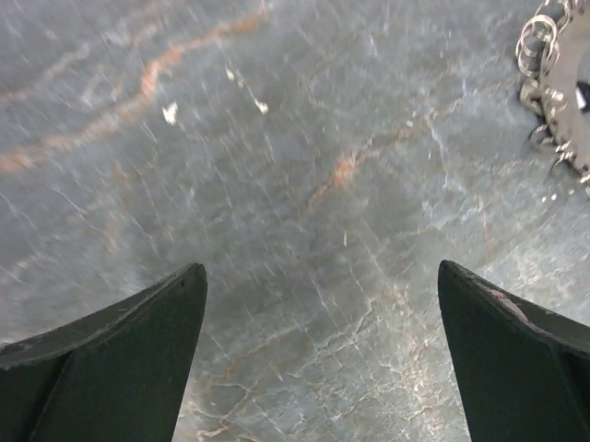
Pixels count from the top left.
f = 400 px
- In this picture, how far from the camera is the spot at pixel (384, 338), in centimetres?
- 21.0 centimetres
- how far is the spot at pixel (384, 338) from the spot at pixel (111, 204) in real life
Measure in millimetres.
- 156 millimetres
